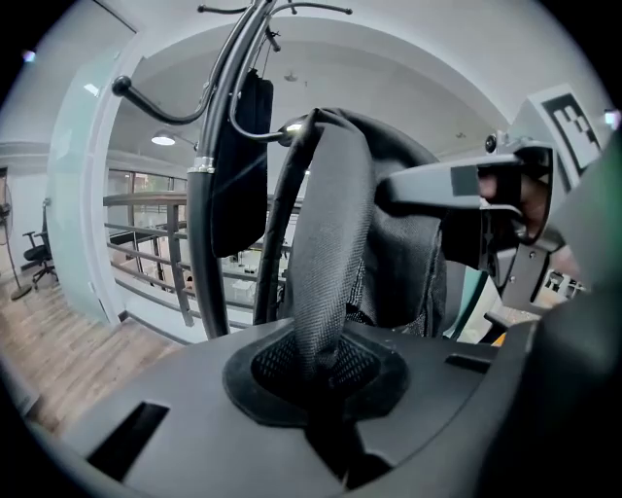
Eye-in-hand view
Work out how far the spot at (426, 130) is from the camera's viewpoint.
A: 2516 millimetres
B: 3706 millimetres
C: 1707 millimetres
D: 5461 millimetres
A: 2516 millimetres

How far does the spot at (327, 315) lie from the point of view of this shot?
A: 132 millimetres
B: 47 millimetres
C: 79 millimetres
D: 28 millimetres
C: 79 millimetres

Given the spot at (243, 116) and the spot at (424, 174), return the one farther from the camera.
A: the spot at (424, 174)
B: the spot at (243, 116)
B: the spot at (243, 116)

